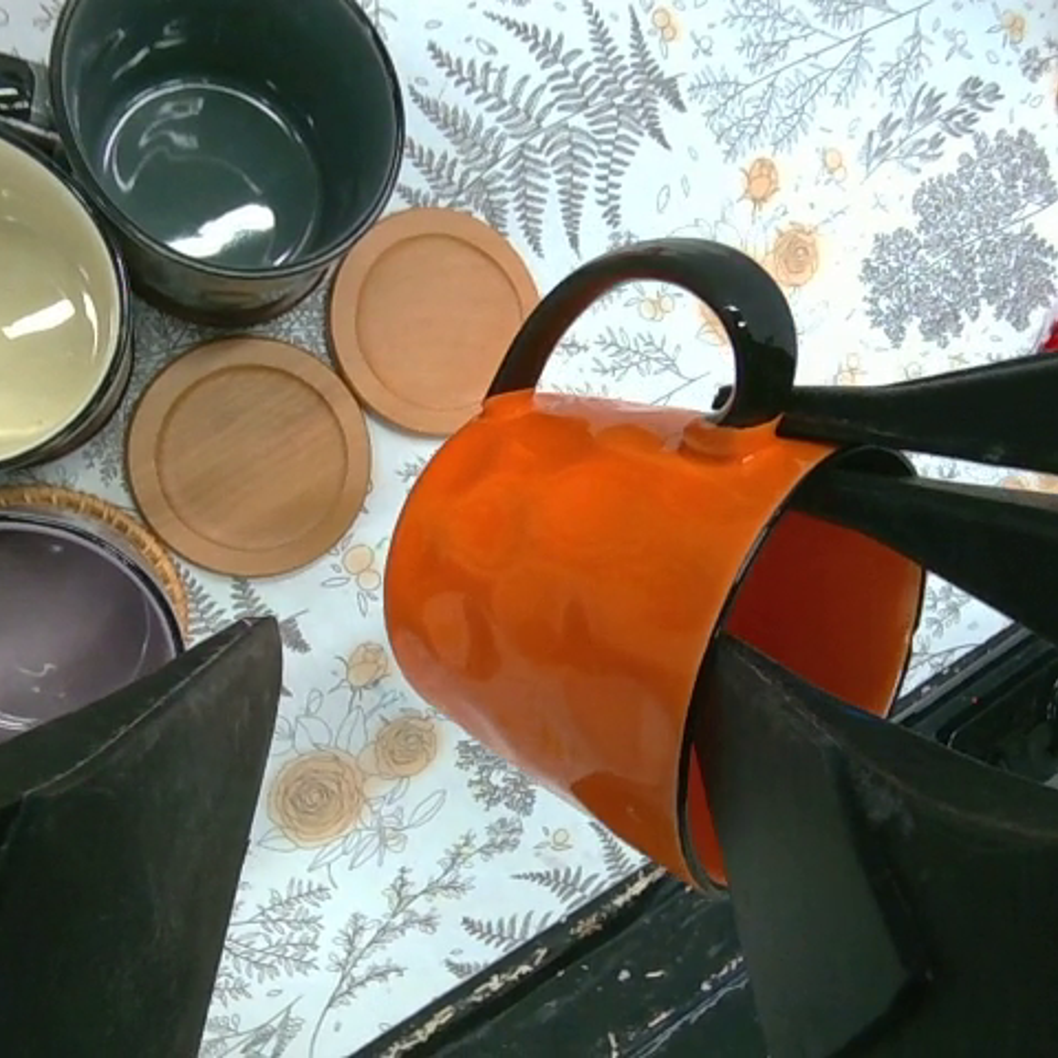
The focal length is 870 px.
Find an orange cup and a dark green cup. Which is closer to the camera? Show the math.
Orange cup: pixel (583, 538), depth ≈ 14.8 cm
Dark green cup: pixel (230, 131), depth ≈ 30.3 cm
Compare the depths: 14.8 < 30.3
Answer: orange cup
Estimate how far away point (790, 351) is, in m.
0.138
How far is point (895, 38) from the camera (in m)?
0.423
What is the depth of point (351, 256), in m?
0.330
